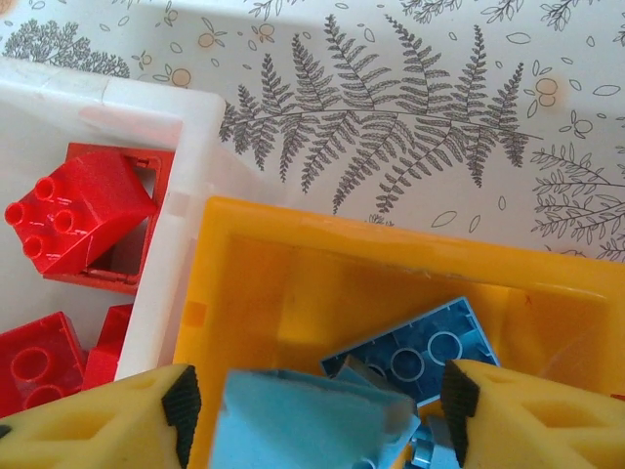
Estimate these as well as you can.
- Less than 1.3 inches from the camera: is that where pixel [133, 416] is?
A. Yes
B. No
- B. No
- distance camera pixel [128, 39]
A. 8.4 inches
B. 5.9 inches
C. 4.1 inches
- A. 8.4 inches
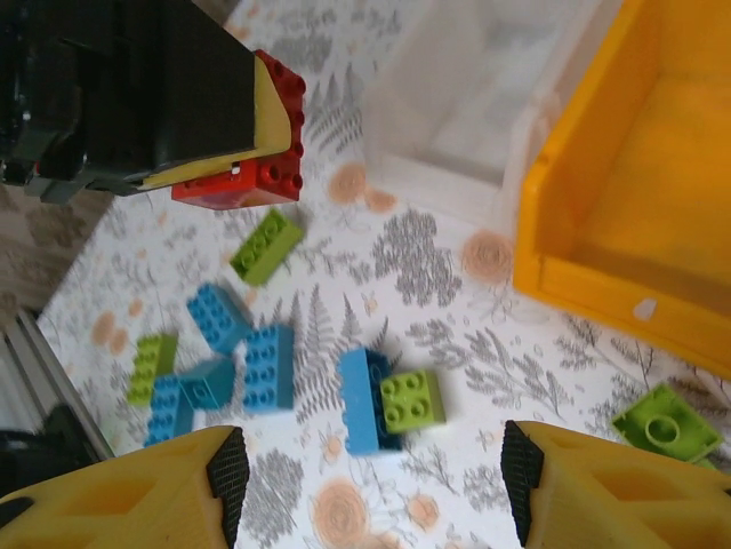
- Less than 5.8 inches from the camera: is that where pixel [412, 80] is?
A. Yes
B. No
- B. No
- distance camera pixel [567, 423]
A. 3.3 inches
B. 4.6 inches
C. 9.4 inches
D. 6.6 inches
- C. 9.4 inches
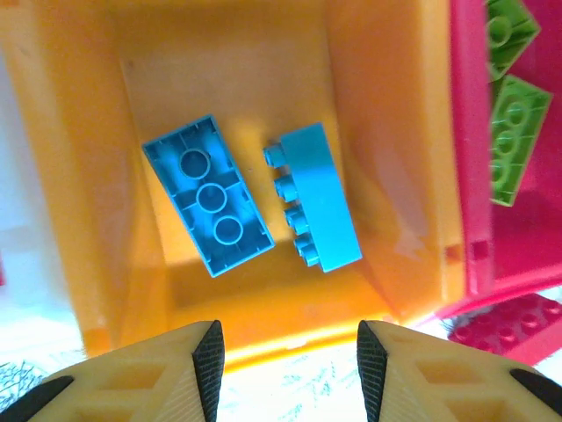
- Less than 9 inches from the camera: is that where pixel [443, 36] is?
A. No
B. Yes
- B. Yes
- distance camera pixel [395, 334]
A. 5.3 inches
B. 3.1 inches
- B. 3.1 inches
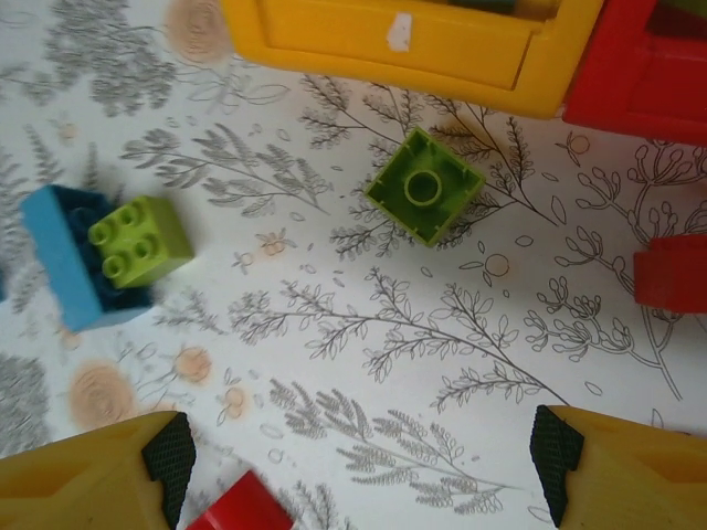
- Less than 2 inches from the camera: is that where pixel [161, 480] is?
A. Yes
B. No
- B. No
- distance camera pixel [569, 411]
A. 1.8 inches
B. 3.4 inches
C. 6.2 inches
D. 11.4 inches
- B. 3.4 inches
